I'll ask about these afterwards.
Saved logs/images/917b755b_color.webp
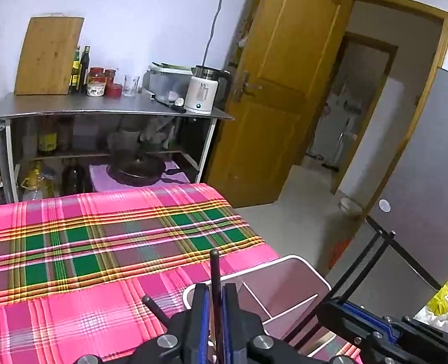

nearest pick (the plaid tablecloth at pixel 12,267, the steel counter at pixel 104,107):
plaid tablecloth
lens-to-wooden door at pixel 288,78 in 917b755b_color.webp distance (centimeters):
157.6
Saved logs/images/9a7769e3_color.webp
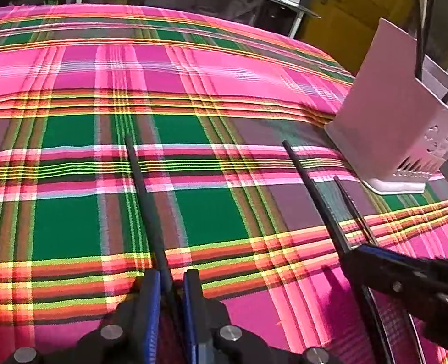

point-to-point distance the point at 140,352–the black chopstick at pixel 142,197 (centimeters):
9.7
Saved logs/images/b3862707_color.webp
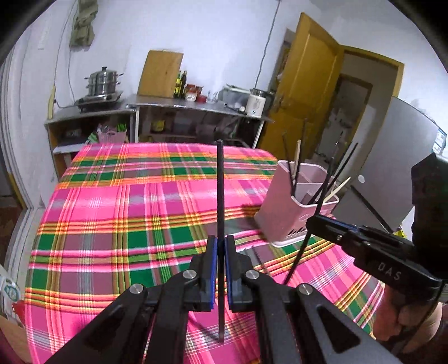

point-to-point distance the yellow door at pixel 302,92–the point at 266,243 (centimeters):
168.7
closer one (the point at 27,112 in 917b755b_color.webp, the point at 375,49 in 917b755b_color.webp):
point at 27,112 in 917b755b_color.webp
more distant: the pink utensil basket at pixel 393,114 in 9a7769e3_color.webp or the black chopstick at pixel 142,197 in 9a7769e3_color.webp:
pink utensil basket
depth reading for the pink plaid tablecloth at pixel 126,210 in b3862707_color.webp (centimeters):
29.9
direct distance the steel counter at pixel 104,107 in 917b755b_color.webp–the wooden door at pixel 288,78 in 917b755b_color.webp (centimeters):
114.7
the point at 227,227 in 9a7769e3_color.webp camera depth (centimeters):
15.8
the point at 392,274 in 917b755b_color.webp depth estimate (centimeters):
88.9
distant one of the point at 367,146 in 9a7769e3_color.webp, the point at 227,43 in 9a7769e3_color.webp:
point at 227,43 in 9a7769e3_color.webp
